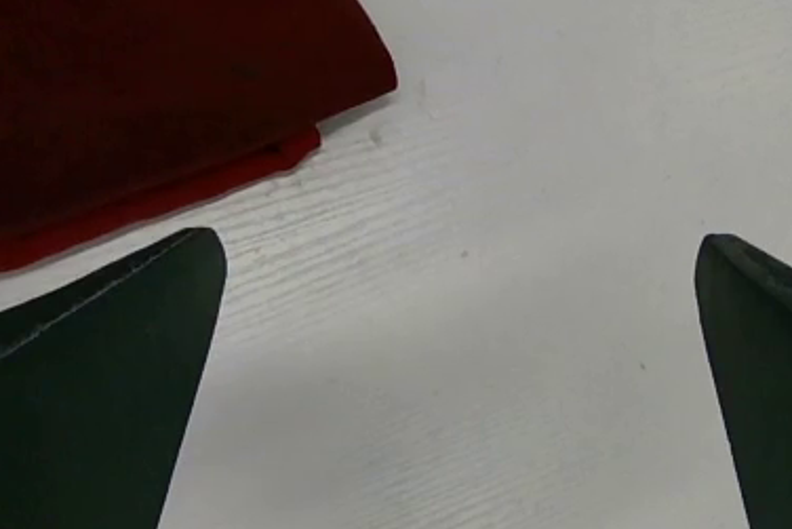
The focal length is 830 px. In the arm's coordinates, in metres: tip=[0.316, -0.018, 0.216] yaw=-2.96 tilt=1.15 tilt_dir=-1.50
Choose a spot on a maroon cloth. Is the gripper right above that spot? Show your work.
Maroon cloth: pixel (91, 17)
Spot straight below the gripper: (359, 315)
Offset right in the picture ≈ -0.102 m
Offset up in the picture ≈ 0.098 m
Picture right, in the arm's axes = (cos(yaw), sin(yaw)) = (cos(-2.96), sin(-2.96)) = (-0.984, -0.181)
Picture up, in the arm's axes = (-sin(yaw), cos(yaw)) = (0.181, -0.984)
Move = offset right × picture right + offset up × picture up = -0.102 × (-0.984, -0.181) + 0.098 × (0.181, -0.984) = (0.118, -0.078) m
New position = tip + move = (0.316, -0.018) + (0.118, -0.078) = (0.434, -0.096) m
Length of the move = √(0.118² + (-0.078)²) = 0.141 m
Lined up (within 0.02 m)? 0.141 ≥ 0.02, so no
